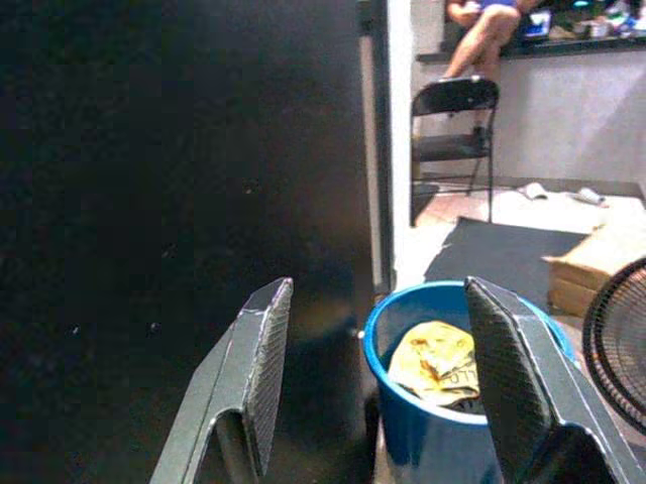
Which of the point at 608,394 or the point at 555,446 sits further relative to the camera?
the point at 608,394

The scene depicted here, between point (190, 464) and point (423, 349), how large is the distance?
2.368 ft

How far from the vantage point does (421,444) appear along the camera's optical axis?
55.2cm

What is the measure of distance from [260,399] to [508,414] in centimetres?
4.9

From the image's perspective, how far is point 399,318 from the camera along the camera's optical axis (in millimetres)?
733

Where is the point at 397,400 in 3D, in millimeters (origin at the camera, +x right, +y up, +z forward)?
(96, -207, 541)

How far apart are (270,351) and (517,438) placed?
5.0 centimetres

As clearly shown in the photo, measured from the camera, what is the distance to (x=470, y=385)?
682mm

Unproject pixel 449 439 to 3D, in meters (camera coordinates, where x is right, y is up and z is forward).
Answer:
(0.156, -0.243, 0.510)

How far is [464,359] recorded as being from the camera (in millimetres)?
723

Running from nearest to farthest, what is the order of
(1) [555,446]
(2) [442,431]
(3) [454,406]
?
(1) [555,446], (2) [442,431], (3) [454,406]

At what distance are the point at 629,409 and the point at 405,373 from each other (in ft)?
1.17

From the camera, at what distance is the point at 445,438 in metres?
0.51

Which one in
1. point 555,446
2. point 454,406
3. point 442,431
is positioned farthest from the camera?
point 454,406

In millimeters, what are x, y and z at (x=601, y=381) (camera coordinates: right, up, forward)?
(459, -228, 676)

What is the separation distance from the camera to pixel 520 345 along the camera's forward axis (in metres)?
0.08

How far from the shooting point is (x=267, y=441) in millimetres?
82

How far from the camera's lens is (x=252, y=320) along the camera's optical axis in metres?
0.09

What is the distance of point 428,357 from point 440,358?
0.02 meters

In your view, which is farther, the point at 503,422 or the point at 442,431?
the point at 442,431

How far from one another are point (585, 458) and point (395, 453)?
0.63 metres

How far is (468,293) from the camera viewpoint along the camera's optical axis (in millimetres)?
109

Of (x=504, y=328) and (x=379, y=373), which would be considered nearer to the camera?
(x=504, y=328)
